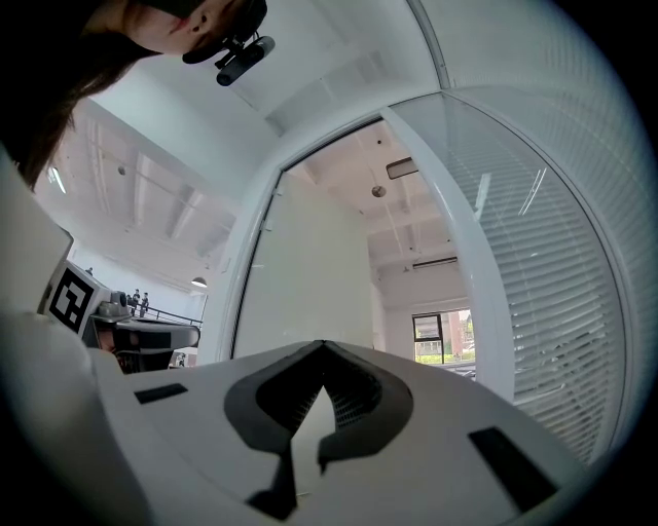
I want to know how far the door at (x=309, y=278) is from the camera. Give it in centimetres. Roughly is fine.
Roughly 97 centimetres
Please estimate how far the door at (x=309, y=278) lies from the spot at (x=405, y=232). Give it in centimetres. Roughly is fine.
Roughly 335 centimetres
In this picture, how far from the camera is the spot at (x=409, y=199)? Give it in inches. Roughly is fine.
Roughly 107 inches
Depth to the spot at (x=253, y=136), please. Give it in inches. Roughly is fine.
Roughly 58 inches
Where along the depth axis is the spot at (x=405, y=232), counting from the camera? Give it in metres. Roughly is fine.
Roughly 3.52 metres
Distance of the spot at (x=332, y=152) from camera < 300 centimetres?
Yes
